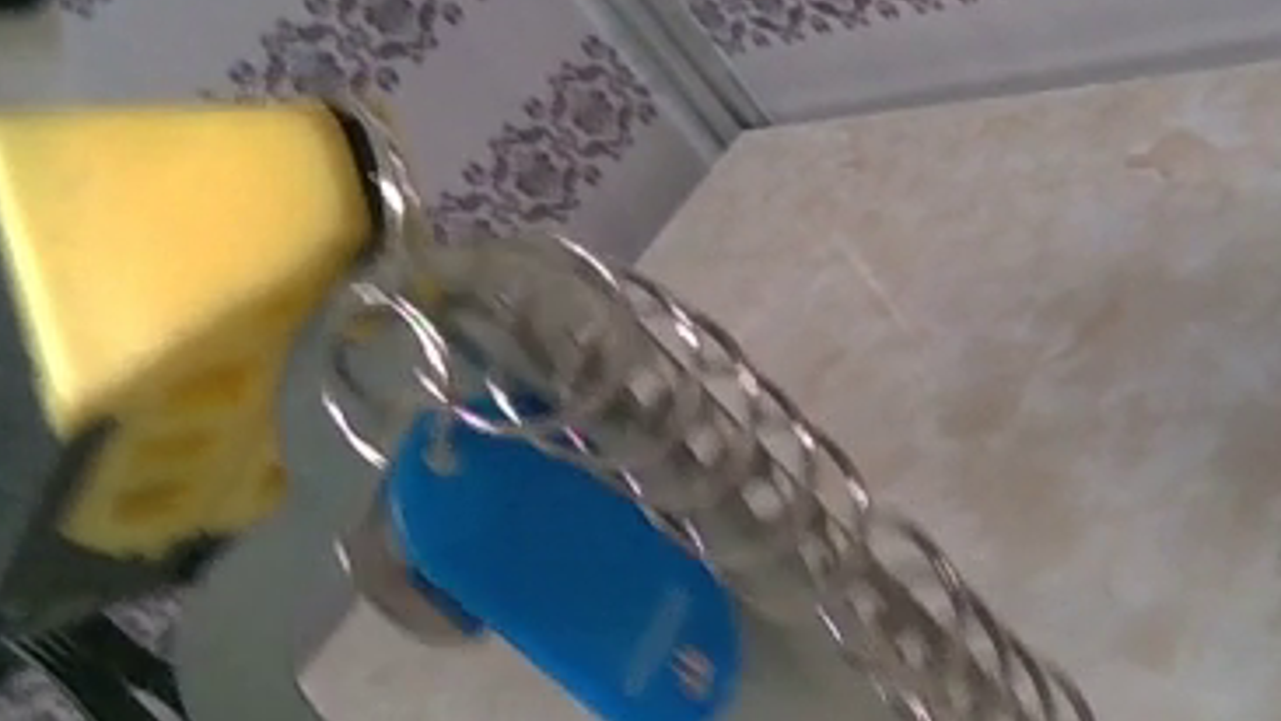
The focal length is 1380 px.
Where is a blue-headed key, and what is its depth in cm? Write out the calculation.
Position in the image: (537, 554)
Endpoints: (395, 461), (732, 688)
Apparent size = √((732 - 395)² + (688 - 461)²) = 406 px
True size ≈ 4.1 cm
Depth = focal length × true size / apparent size = 1380 × 4.1 / 406 = 13.9 cm
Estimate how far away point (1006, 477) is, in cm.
50.5
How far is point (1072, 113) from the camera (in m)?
0.66
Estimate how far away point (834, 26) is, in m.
0.81
